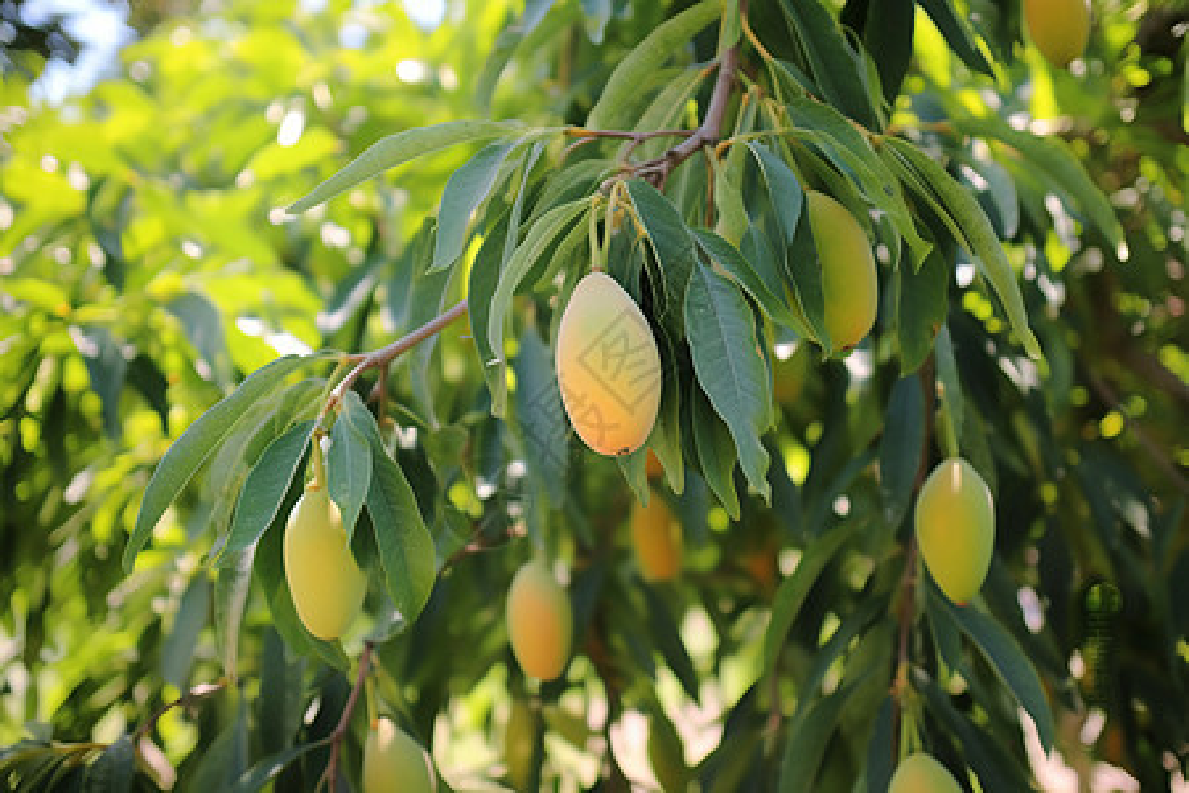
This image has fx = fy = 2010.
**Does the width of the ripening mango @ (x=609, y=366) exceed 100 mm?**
nope

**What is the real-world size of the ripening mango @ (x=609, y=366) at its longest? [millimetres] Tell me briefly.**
Looks like 101 mm.

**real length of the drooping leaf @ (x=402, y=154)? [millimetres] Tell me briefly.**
148 mm or so.

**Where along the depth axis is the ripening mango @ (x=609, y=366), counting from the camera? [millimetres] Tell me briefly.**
Looks like 1112 mm.

